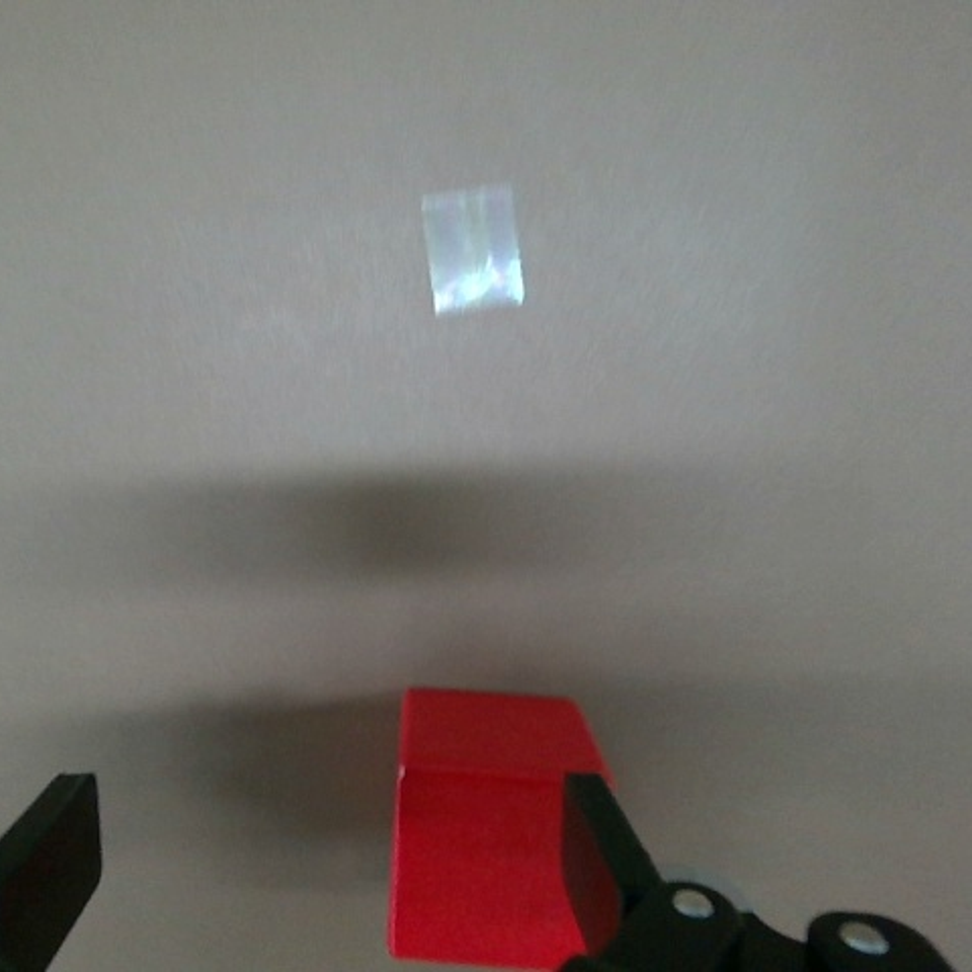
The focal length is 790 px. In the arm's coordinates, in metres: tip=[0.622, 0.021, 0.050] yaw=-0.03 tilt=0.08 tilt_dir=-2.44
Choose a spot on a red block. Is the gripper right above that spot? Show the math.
Red block: pixel (487, 851)
Where the gripper would land: (356, 687)
Offset right in the image ≈ 0.033 m
Offset up in the image ≈ -0.020 m
Image right, in the arm's axes = (cos(yaw), sin(yaw)) = (cos(-0.03), sin(-0.03)) = (1.000, -0.030)
Image up, in the arm's axes = (-sin(yaw), cos(yaw)) = (0.030, 1.000)
Move = offset right × image right + offset up × image up = 0.033 × (1.000, -0.030) + (-0.020) × (0.030, 1.000) = (0.032, -0.021) m
Target = tip + move = (0.622, 0.021) + (0.032, -0.021) = (0.654, 0.000) m
Distance to move = √(0.032² + (-0.021)²) = 0.038 m
Lined up (within 0.02 m)? 0.038 ≥ 0.02, so no
